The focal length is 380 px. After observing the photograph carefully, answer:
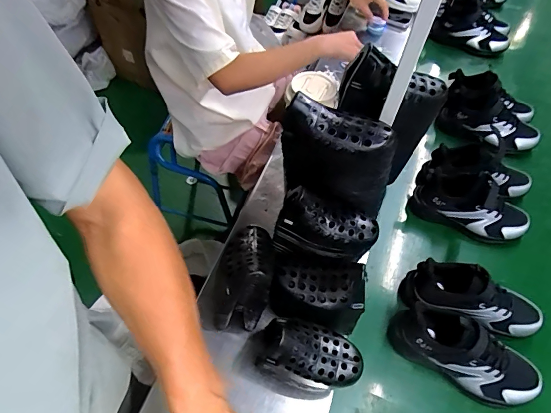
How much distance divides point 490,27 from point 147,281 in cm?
113.4

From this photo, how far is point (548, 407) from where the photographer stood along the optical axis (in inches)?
21.92

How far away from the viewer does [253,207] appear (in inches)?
27.92

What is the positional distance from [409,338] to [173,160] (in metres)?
0.932

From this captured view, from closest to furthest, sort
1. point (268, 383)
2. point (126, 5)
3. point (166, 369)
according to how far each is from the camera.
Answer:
1. point (166, 369)
2. point (268, 383)
3. point (126, 5)

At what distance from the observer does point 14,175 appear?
228 millimetres

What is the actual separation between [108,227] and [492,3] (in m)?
1.335

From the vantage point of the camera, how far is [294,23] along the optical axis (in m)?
1.568

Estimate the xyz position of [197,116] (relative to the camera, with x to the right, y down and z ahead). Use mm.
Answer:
(-207, -240, 1021)

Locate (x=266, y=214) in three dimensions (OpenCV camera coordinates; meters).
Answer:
(-0.016, 0.014, 0.697)

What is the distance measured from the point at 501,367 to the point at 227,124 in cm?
78.6

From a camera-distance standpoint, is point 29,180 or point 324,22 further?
point 324,22

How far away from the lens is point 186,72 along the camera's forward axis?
2.897 feet

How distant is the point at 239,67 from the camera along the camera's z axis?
30.63 inches

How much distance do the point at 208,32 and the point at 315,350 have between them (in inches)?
24.36

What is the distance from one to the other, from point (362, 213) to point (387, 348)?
22.2cm

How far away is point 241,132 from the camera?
1021mm

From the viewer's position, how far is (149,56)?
0.940 m

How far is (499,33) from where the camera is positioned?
106.0cm

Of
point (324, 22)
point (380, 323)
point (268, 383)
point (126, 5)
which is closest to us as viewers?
point (268, 383)

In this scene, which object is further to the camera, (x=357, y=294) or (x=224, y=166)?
(x=224, y=166)

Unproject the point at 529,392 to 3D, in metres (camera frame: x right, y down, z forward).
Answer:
(0.350, 0.256, 0.528)

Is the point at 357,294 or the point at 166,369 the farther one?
the point at 357,294
